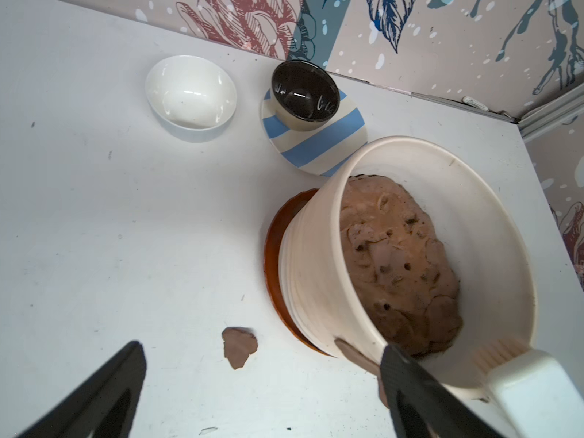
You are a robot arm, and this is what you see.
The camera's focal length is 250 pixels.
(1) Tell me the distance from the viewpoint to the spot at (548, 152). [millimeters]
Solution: 687 millimeters
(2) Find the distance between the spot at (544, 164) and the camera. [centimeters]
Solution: 69.2 centimeters
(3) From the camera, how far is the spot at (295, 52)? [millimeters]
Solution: 507 millimeters
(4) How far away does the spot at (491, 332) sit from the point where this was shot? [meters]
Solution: 0.244 meters
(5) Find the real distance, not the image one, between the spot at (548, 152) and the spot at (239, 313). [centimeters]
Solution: 84.1 centimeters
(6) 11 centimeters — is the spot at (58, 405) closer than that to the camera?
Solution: yep
